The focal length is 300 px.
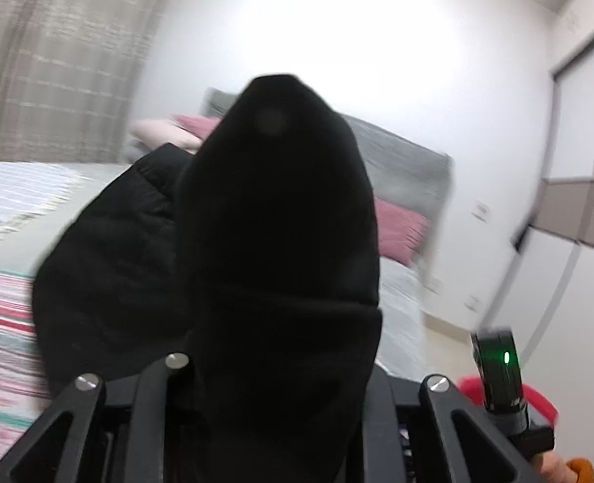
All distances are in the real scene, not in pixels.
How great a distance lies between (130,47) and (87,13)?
1.896ft

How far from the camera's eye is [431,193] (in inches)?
64.92

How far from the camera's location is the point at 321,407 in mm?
66

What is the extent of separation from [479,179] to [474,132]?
30.0cm

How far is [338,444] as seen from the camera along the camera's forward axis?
62 millimetres

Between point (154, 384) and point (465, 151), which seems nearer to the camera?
point (154, 384)

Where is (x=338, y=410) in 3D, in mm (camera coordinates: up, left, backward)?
(-42, -11, -65)

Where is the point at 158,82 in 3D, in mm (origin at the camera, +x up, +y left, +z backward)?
(1407, 1180, -2160)

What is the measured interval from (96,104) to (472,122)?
282.8cm

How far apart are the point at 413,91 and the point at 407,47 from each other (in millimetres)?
333

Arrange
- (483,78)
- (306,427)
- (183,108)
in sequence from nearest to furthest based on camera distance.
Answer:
(306,427) < (483,78) < (183,108)

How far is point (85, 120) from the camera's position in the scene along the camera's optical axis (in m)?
1.860

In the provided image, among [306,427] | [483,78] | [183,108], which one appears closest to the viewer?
[306,427]

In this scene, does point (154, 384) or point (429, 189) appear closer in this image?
point (154, 384)

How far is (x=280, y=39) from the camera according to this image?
5.990ft

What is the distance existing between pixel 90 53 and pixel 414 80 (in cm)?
242.5

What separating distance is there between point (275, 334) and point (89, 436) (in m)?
0.053

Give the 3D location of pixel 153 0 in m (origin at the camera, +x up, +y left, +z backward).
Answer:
(2.256, 1.250, -1.855)

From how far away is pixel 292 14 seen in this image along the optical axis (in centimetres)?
176.4

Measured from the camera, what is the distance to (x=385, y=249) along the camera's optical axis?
1.461m

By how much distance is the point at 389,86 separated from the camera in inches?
66.22

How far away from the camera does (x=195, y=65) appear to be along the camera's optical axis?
204.8cm
